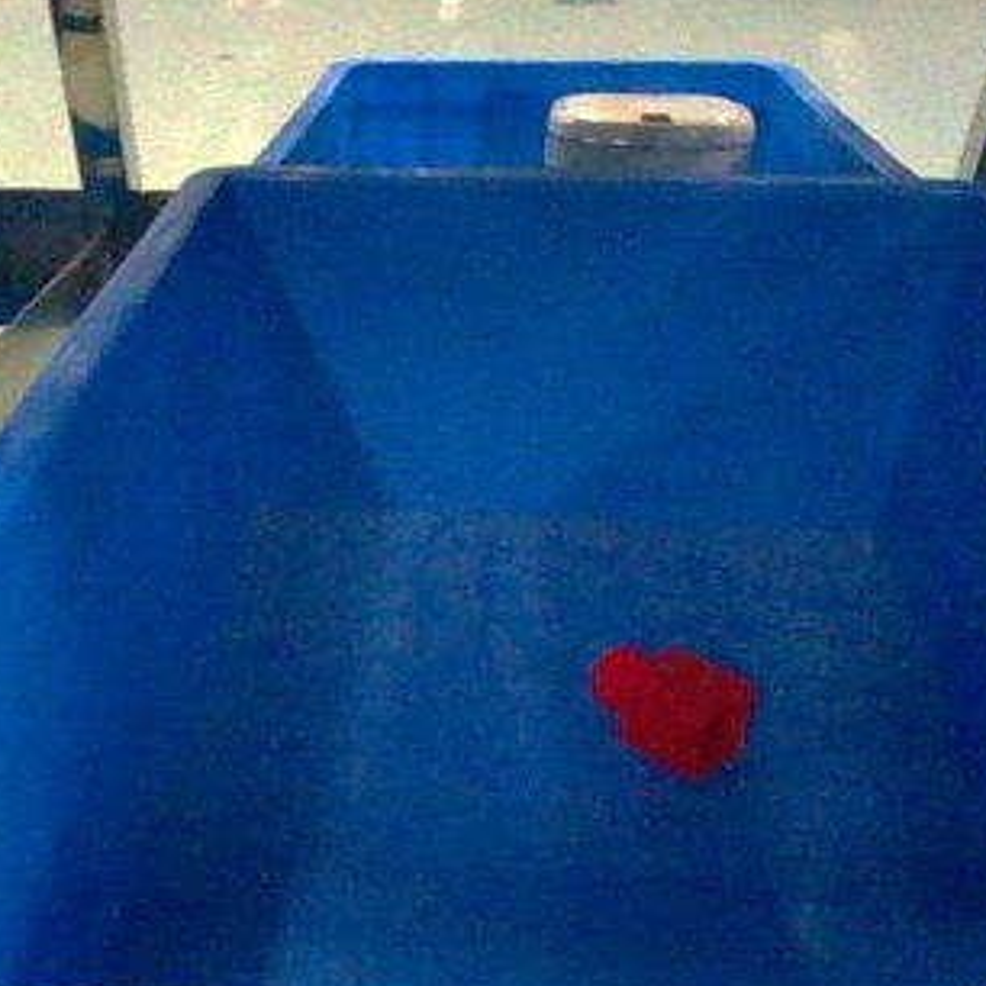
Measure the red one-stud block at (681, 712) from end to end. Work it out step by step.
Real size: about 6.3 cm
Endpoints: (593, 671), (742, 740)
Size in the image = sqrt((742 - 593)^2 + (740 - 671)^2) = 164 px
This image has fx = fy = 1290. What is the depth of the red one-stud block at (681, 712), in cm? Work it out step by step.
Distance from the camera = focal length * real size / size in the image = 1290 * 6.3 / 164 = 49.6 cm
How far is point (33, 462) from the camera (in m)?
0.35
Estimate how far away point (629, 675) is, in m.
0.50
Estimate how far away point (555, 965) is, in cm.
42.9
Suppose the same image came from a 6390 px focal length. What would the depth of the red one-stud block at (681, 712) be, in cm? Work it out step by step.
Distance from the camera = focal length * real size / size in the image = 6390 * 6.3 / 164 = 245.5 cm
